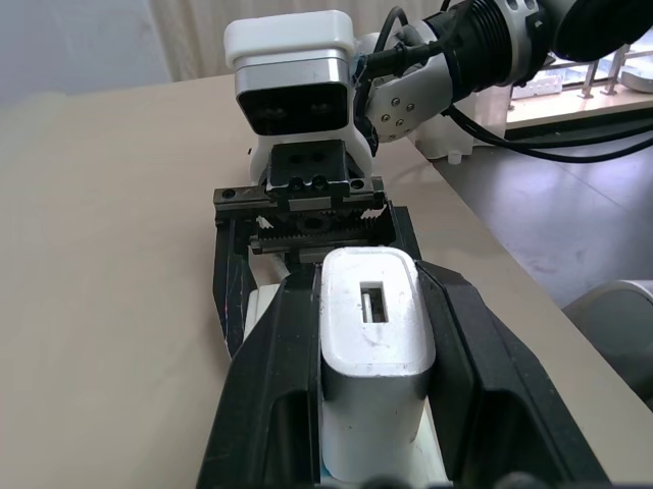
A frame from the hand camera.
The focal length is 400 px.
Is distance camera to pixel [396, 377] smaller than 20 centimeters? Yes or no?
yes
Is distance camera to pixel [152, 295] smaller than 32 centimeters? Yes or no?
yes
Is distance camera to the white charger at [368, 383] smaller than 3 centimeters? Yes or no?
no
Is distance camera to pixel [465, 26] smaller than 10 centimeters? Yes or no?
no
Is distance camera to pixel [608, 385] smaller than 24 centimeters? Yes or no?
yes
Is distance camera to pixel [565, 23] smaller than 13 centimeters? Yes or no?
no
